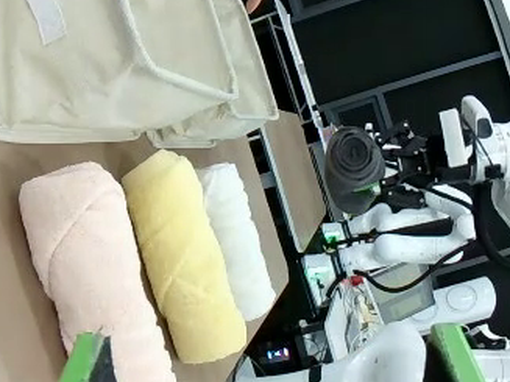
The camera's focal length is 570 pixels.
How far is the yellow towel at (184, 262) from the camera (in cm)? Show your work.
Actual span ≈ 21.6 cm
Edges: (150, 157), (216, 359)
Span in pixels = √((216 - 150)² + (359 - 157)²) = 213 px
Distance = focal length · actual span / span in pixels = 570 · 21.6 / 213 = 57.8 cm
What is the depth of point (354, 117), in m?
4.256
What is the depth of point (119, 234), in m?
0.398
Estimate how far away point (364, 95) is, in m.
4.186
